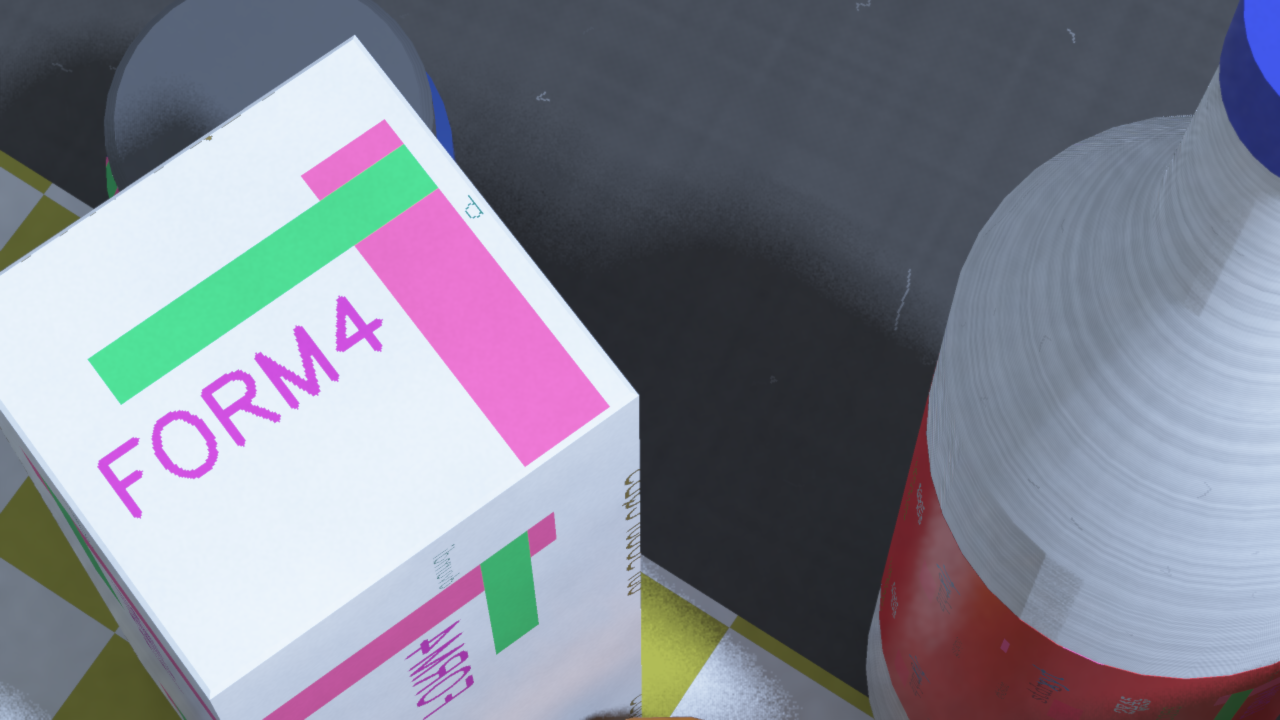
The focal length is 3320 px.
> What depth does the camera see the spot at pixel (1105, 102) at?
roughly 27.2 in
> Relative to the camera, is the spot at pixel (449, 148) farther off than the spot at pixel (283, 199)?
yes
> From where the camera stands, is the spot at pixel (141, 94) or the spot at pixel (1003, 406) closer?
the spot at pixel (1003, 406)
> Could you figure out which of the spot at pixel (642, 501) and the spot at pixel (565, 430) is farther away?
the spot at pixel (642, 501)
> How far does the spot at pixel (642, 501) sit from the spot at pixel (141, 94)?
roughly 5.8 in
